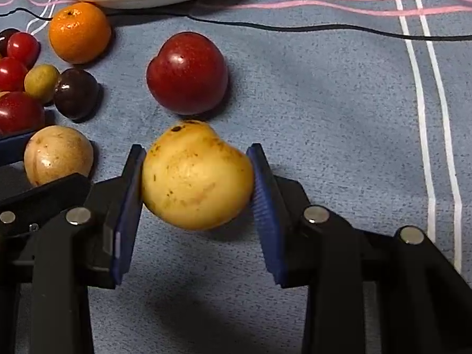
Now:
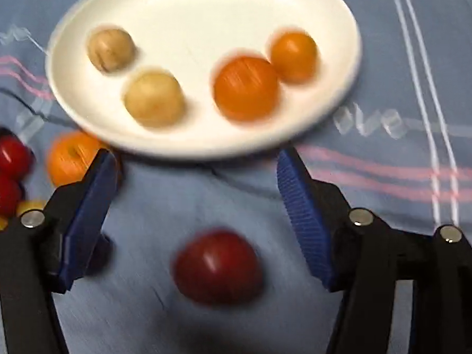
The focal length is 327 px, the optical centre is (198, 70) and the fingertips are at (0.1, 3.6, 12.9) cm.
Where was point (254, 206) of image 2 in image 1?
[224, 33]
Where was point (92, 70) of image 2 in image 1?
out of view
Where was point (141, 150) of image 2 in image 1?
[125, 3]
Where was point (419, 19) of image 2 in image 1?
out of view
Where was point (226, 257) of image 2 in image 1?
[192, 54]
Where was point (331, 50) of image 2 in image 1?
out of view
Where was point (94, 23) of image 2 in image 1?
out of view
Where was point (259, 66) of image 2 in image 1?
out of view
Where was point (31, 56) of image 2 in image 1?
out of view
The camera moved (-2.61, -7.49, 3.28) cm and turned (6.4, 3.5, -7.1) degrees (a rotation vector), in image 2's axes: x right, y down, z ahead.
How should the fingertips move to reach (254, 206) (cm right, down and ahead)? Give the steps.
Same point in image 1: (224, 33)
Lens distortion: too large to triangulate
Estimated depth ~ 17.0 cm
Right of the camera ~ 3.1 cm
Down from the camera ~ 7.6 cm
From the fingertips = (right, down, depth) - fingertips = (3.1, 7.6, 17.0) - (0.1, 3.6, 12.9) = (3.0, 4.0, 4.1) cm
Is that point where the fingertips would close? no
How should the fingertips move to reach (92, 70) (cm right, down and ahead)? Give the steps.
Same point in image 1: out of view, so can't triangulate
Estimated depth ~ 26.6 cm
Right of the camera ~ -9.0 cm
Down from the camera ~ 0.0 cm
From the fingertips = (right, down, depth) - fingertips = (-9.0, 0.0, 26.6) - (0.1, 3.6, 12.9) = (-9.1, -3.6, 13.7) cm
Is that point where the fingertips would close? no
